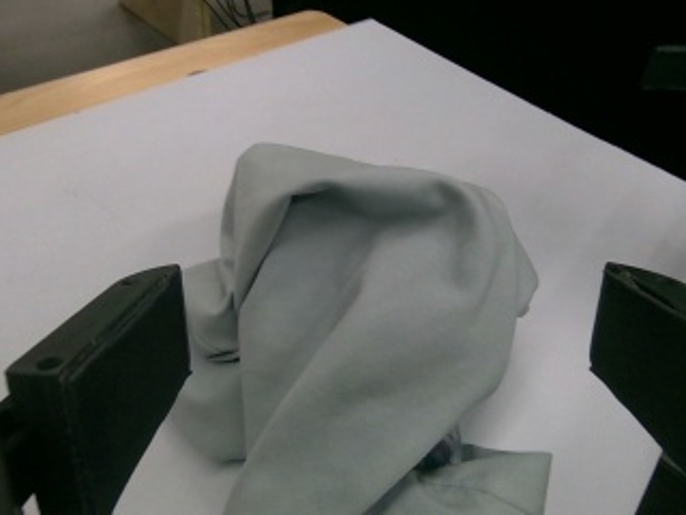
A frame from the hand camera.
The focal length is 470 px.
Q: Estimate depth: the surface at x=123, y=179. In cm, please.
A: 35.7
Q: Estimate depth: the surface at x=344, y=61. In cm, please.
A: 53.0
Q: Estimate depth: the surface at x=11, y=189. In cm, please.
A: 33.4
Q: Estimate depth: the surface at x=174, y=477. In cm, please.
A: 22.7
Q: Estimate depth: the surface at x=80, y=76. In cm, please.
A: 47.1
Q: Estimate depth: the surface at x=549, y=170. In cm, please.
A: 44.2
